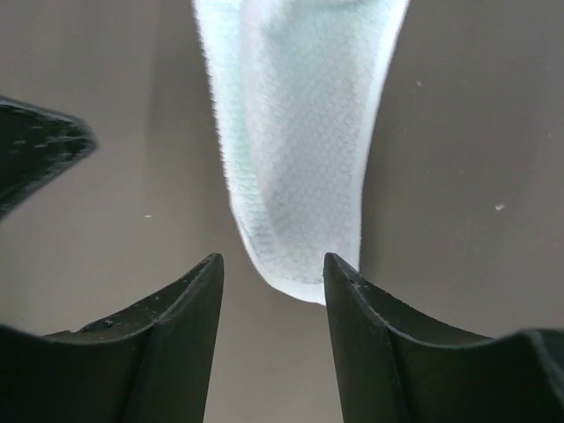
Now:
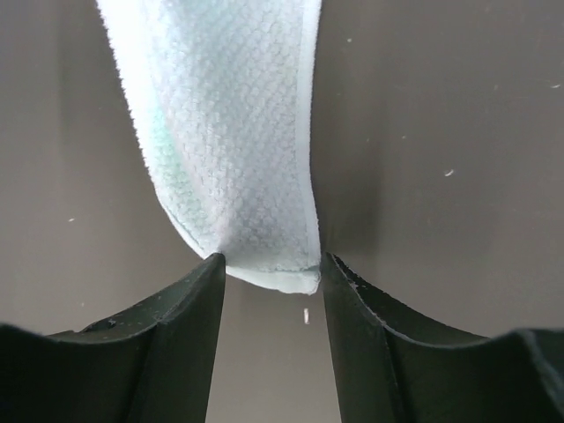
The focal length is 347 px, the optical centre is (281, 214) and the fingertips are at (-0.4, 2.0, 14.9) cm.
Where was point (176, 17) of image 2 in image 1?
[273, 58]
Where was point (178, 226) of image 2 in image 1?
[243, 232]
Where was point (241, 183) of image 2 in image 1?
[303, 200]
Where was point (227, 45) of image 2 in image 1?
[308, 81]
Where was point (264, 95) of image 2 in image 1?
[332, 125]
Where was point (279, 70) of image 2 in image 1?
[348, 105]
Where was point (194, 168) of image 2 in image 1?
[267, 184]
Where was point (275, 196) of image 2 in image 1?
[329, 214]
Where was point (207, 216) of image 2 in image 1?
[269, 227]
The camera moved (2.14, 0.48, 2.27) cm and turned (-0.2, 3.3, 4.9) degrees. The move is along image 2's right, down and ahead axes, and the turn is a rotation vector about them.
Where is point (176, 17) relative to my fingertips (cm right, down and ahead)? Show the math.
Match in image 1: (273, 58)
Lens distortion: small
Without the rotation = (273, 58) rotated by (0.2, -3.3, -4.9) degrees = (240, 58)
Shift in x = 240 - 176 = 64 px
Pixels from centre = 240 - 281 = -41 px
Depth = (focal length · move right - pixels from centre · move ahead) / shift = (347 · 2.14 - (-41) · 2.27) / 64 = (742.58 - (-93.07)) / 64 = 835.65 / 64 = 13.1 cm
Right of the camera ≈ -4.0 cm
Down from the camera ≈ -7.6 cm
From the fingertips = (right, down, depth) - fingertips = (-4.0, -7.6, 13.1) - (-0.4, 2.0, 14.9) = (-3.6, -9.6, -1.8) cm
Between the fingers? no
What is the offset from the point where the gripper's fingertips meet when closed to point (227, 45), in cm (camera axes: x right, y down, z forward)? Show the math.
Match in image 1: (308, 81)
Lens distortion: small
Without the rotation = (308, 81) rotated by (0.2, -3.3, -4.9) degrees = (277, 79)
Shift in x = 277 - 227 = 50 px
Pixels from centre = 277 - 281 = -4 px
Depth = (focal length · move right - pixels from centre · move ahead) / shift = (347 · 2.14 - (-4) · 2.27) / 50 = (742.58 - (-9.08)) / 50 = 751.66 / 50 = 15.0 cm
Right of the camera = (x - centre x) · depth / focal length = (227 - 281) · 15.0 / 347 = -2.3 cm
Down from the camera = (y - centre y) · depth / focal length = (45 - 214) · 15.0 / 347 = -7.3 cm
From the fingertips = (right, down, depth) - fingertips = (-2.3, -7.3, 15.0) - (-0.4, 2.0, 14.9) = (-1.9, -9.3, 0.1) cm
Between the fingers? no
